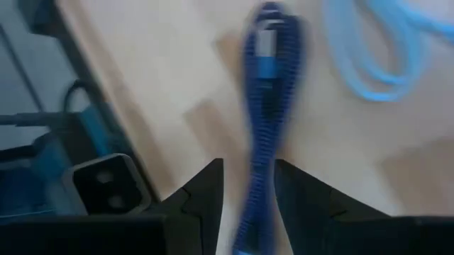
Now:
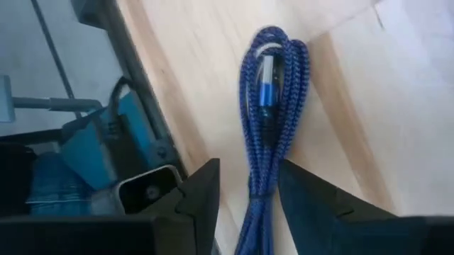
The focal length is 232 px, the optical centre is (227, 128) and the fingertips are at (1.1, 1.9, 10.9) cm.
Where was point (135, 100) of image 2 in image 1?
[90, 103]
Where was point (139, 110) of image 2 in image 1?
[94, 111]
